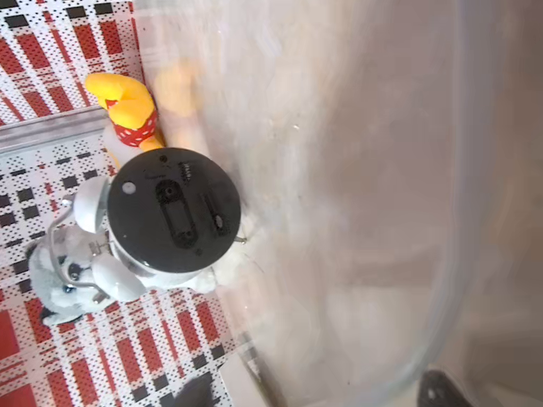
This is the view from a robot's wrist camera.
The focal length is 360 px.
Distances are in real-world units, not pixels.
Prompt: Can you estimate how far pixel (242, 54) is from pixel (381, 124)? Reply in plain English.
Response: As the crow flies, pixel (381, 124) to pixel (242, 54) is 99 millimeters.

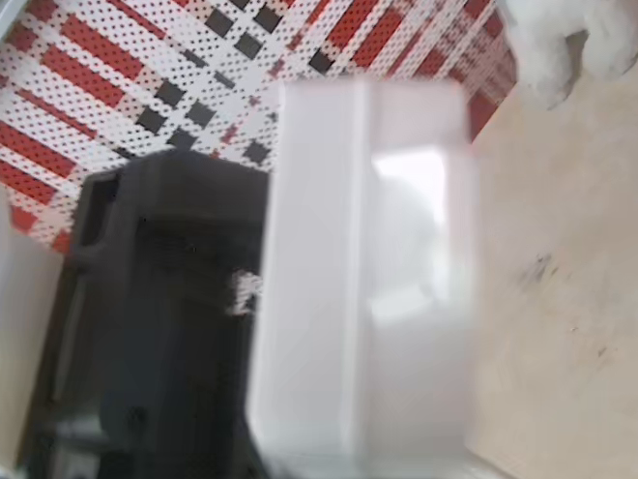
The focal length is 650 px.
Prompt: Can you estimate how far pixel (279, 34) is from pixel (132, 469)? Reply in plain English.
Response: As the crow flies, pixel (132, 469) to pixel (279, 34) is 538 millimeters.

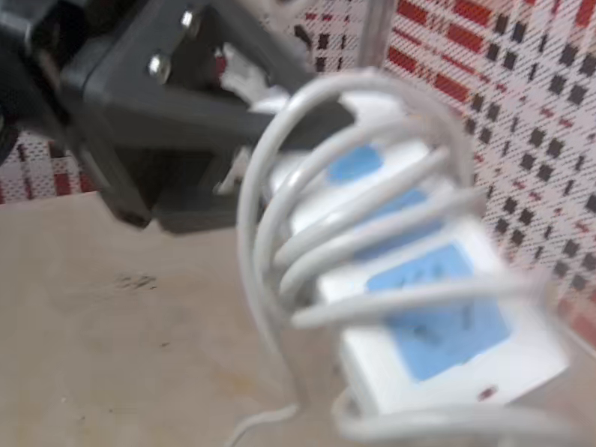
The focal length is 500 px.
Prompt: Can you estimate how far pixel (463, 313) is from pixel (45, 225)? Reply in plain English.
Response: As the crow flies, pixel (45, 225) to pixel (463, 313) is 607 millimeters.

